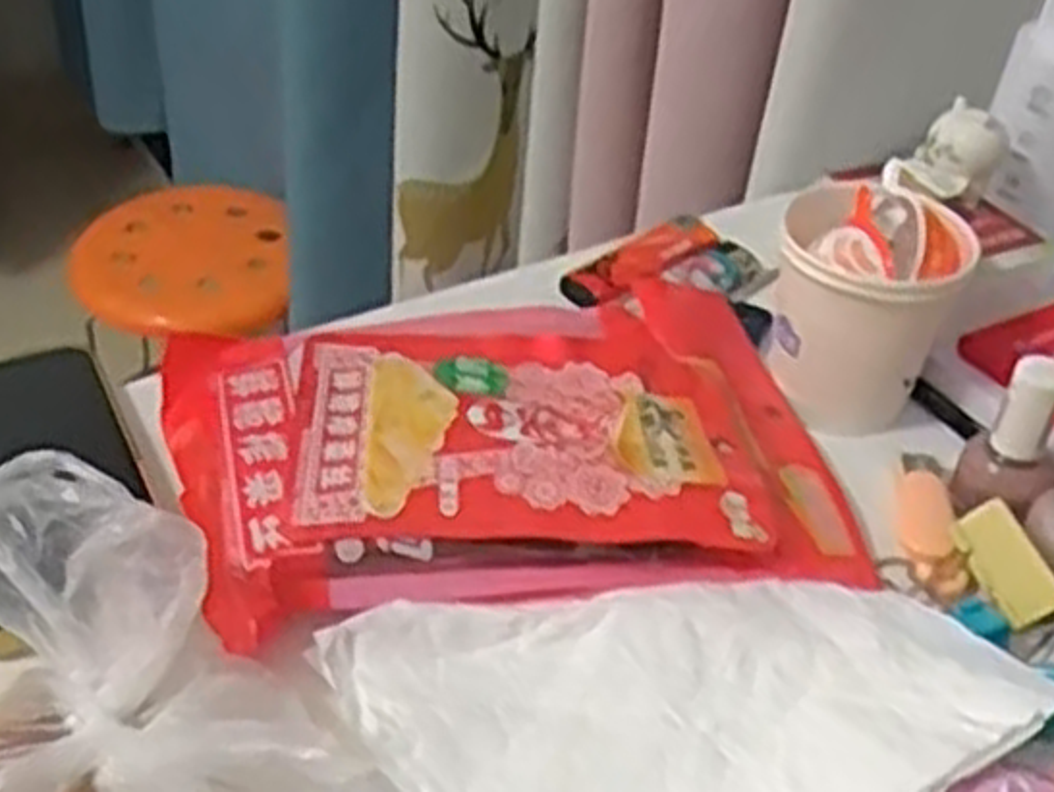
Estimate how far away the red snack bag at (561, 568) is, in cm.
50.1
